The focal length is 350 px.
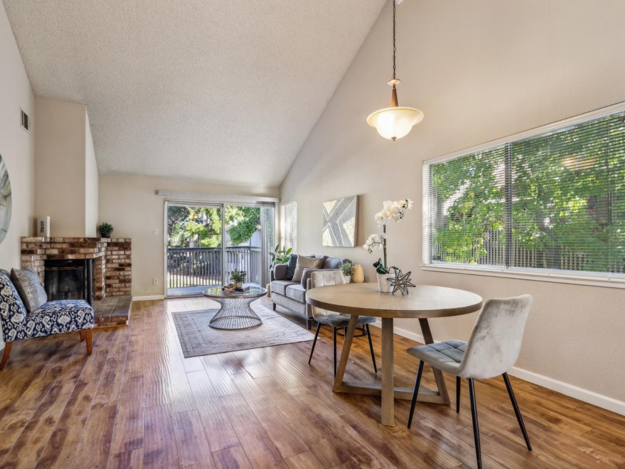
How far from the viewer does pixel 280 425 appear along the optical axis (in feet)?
6.81

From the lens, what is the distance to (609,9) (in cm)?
231

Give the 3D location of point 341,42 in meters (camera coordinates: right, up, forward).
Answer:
(0.38, 2.52, 4.55)

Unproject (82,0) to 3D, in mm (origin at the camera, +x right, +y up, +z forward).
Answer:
(-2343, 2375, 3425)

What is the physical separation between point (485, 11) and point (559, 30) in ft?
2.38

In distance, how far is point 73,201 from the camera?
445 centimetres

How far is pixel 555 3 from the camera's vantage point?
2.55m

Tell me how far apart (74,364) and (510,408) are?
3.50 m

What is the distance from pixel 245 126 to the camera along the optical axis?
5.62 metres

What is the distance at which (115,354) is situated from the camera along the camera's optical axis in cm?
330

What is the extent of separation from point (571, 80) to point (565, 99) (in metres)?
0.12

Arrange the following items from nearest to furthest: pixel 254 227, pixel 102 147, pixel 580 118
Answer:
pixel 580 118 < pixel 102 147 < pixel 254 227

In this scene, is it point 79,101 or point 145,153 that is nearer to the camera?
point 79,101

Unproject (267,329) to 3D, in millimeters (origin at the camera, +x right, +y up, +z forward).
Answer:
(-569, -1176, 4270)

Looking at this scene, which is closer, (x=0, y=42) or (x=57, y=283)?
(x=0, y=42)

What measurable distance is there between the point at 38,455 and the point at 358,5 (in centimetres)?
494

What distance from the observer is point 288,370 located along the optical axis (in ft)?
9.70

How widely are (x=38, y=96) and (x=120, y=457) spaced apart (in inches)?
182

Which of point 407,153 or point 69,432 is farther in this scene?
point 407,153

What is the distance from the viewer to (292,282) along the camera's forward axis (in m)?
5.24

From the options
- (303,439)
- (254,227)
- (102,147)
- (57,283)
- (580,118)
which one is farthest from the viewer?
(254,227)

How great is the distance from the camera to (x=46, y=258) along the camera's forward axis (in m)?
4.27

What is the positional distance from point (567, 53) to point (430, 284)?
2.21 metres
